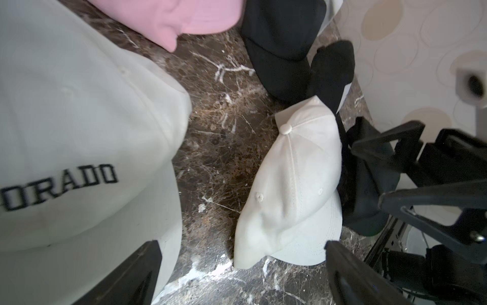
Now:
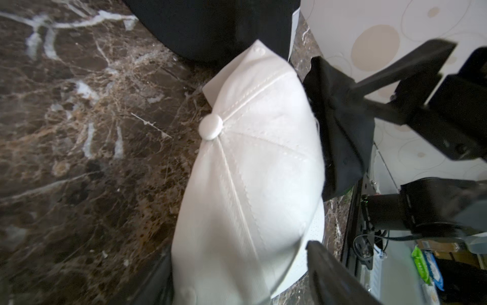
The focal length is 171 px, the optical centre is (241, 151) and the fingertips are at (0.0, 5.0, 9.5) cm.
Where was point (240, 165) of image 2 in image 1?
[296, 148]
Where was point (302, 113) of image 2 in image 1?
[332, 135]
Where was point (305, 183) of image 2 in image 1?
[326, 167]
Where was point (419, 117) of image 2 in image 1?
[412, 169]
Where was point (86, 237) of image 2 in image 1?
[214, 160]
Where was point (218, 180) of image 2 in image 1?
[285, 151]
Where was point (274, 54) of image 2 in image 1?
[324, 105]
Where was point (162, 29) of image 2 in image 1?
[265, 79]
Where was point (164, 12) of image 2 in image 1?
[269, 70]
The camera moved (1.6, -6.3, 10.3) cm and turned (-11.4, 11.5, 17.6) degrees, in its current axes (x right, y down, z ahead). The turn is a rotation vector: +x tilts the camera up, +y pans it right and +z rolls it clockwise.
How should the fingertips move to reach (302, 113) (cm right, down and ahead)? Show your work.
Match in image 1: (332, 135)
Lens distortion: small
Corrected for the turn = (332, 135) rotated by (11.4, -11.5, -17.6) degrees = (282, 81)
Shift in y = 81 − 113 = -32 px
Pixels from centre = 81 − 151 = -70 px
Depth = (focal length × move down − pixels from centre × move ahead) / shift = (171 × (-6.3) − (-70) × 10.3) / (-32) = (-1077.3 − (-721)) / (-32) = -356.3 / (-32) = 11.1 cm
Right of the camera ≈ 4.0 cm
Down from the camera ≈ -2.3 cm
Offset = (right, down, depth) − fingertips = (4.0, -2.3, 11.1) − (0.0, 5.0, 9.5) = (4.0, -7.3, 1.6) cm
Would closing now pinch that exact spot? no
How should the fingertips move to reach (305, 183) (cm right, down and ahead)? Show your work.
Match in image 1: (326, 167)
Lens distortion: small
Corrected for the turn = (326, 167) rotated by (11.4, -11.5, -17.6) degrees = (284, 113)
Shift in y = 113 − 183 = -70 px
Pixels from centre = 113 − 151 = -38 px
Depth = (focal length × move down − pixels from centre × move ahead) / shift = (171 × (-6.3) − (-38) × 10.3) / (-70) = (-1077.3 − (-391.4)) / (-70) = -685.9 / (-70) = 9.8 cm
Right of the camera = (x − centre x) × depth / focal length = (305 − 241) × 9.8 / 171 = 3.7 cm
Down from the camera = (y − centre y) × depth / focal length = (183 − 151) × 9.8 / 171 = 1.8 cm
Offset = (right, down, depth) − fingertips = (3.7, 1.8, 9.8) − (0.0, 5.0, 9.5) = (3.7, -3.2, 0.3) cm
Would closing now pinch that exact spot? no
